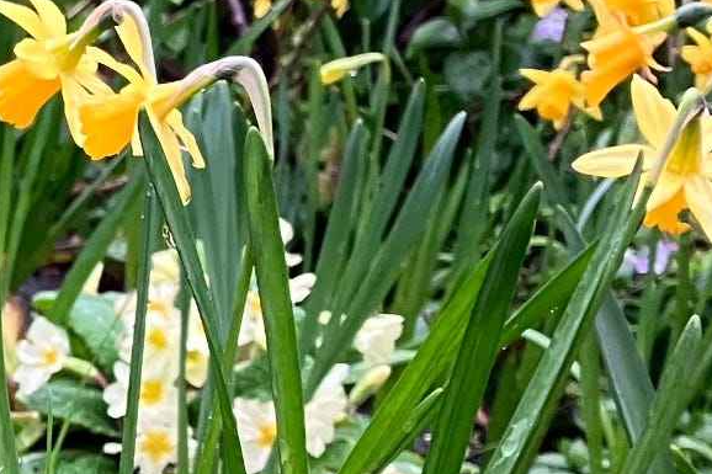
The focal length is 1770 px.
### Camera-to-flower cluster at 194,371 range, in cm? Leave out the unit.
72.0

